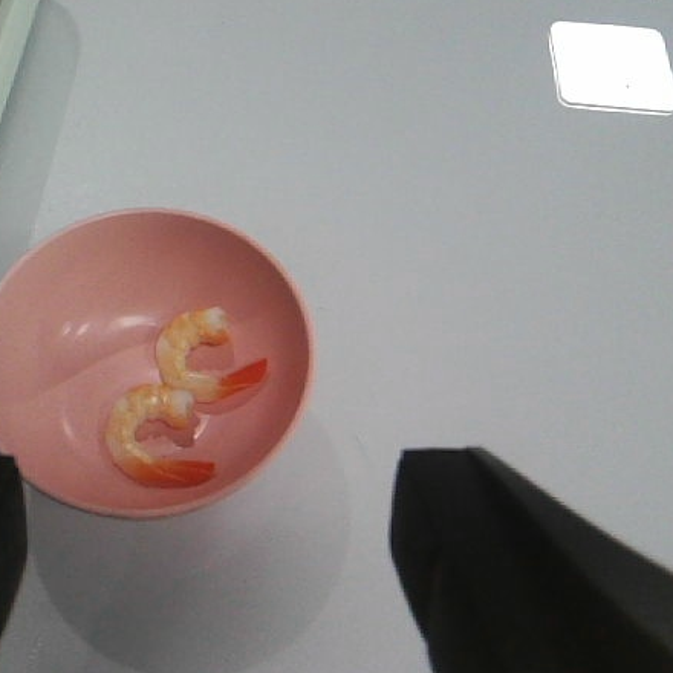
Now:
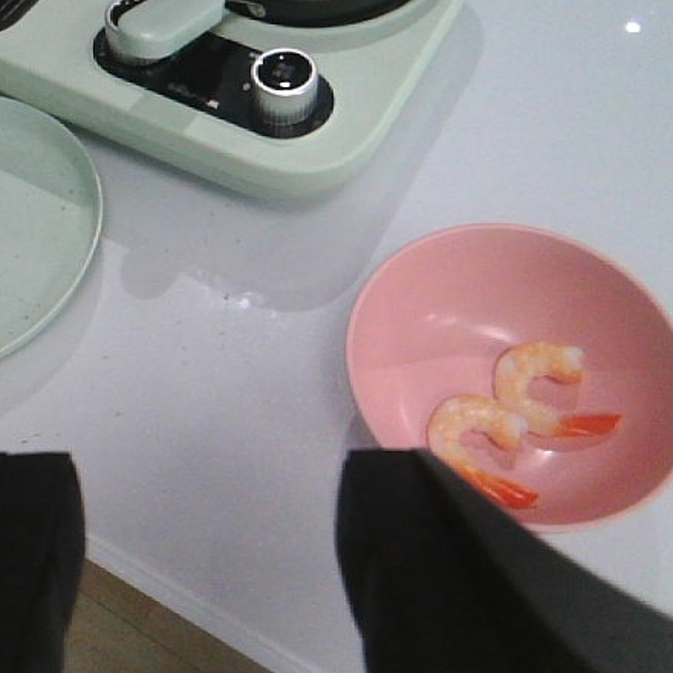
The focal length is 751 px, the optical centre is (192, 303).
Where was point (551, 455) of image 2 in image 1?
[222, 417]
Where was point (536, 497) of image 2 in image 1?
[213, 465]
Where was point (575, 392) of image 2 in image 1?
[229, 349]
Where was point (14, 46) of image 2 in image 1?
out of view
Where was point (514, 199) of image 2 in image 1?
[140, 181]
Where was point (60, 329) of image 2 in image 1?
out of view
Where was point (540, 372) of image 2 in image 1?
[193, 342]
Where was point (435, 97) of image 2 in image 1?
[43, 102]
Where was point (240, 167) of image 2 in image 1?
out of view
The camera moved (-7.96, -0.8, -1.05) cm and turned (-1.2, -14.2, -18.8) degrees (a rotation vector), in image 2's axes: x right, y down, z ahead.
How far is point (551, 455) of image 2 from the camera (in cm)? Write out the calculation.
Match in image 1: (222, 417)
Lens distortion: small
With the camera's turn undone = (222, 417) rotated by (1.2, 14.2, 18.8) degrees = (372, 440)
Disparity in x = 372 − 551 = -179 px
Pixels from centre = 372 − 192 = 180 px
Depth = (focal length × move right − pixels from centre × move ahead) / disparity = (751 × (-7.96) − 180 × (-1.05)) / (-179) = (-5977.96 − (-189)) / (-179) = -5788.96 / (-179) = 32.3 cm
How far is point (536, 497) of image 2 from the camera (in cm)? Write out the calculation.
Match in image 1: (213, 465)
Lens distortion: small
With the camera's turn undone = (213, 465) rotated by (1.2, 14.2, 18.8) degrees = (347, 482)
Disparity in x = 347 − 536 = -189 px
Pixels from centre = 347 − 192 = 155 px
Depth = (focal length × move right − pixels from centre × move ahead) / disparity = (751 × (-7.96) − 155 × (-1.05)) / (-189) = (-5977.96 − (-162.75)) / (-189) = -5815.21 / (-189) = 30.8 cm
